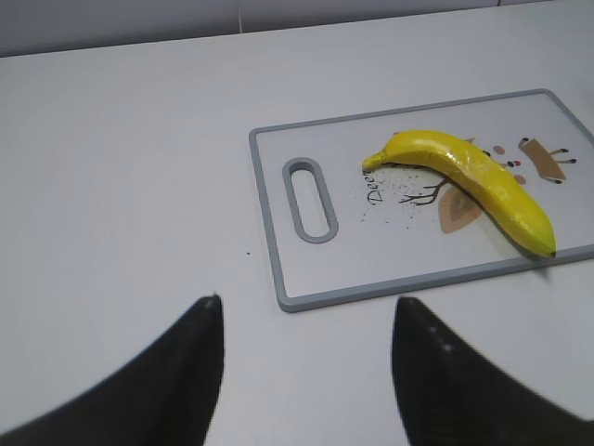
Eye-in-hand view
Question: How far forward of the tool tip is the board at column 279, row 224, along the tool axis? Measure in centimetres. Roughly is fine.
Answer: 29

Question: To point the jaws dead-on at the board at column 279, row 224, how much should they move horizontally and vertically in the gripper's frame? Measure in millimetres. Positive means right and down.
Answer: [-22, 90]

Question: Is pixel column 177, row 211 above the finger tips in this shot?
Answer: yes

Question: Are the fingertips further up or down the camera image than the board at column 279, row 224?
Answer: down

